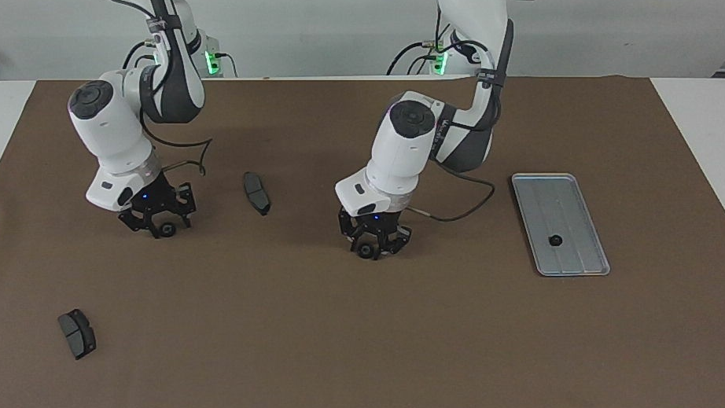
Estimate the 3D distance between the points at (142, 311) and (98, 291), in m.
0.10
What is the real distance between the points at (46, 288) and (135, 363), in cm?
23.9
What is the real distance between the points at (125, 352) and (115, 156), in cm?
34.8
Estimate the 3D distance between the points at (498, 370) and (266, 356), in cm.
40.2
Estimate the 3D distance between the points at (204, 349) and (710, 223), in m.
1.05
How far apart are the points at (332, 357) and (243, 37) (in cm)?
140.7
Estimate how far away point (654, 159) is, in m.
1.11
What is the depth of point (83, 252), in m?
0.95
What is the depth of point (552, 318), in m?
0.89
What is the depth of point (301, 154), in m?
1.10
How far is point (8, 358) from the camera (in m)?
0.83
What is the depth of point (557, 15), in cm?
188.2
